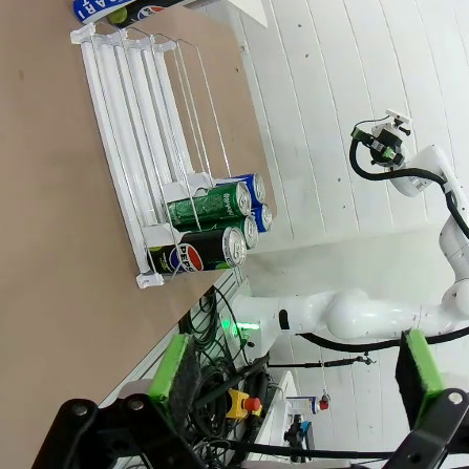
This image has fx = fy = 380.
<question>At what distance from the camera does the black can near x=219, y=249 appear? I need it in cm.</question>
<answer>48.4 centimeters</answer>
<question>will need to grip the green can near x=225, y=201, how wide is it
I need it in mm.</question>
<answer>42 millimeters</answer>
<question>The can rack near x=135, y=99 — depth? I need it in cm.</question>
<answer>56.3 centimeters</answer>
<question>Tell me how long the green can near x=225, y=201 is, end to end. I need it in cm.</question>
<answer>12.9 centimeters</answer>
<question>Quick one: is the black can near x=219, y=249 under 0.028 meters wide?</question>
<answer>No</answer>
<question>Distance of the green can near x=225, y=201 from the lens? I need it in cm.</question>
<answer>54.3 centimeters</answer>
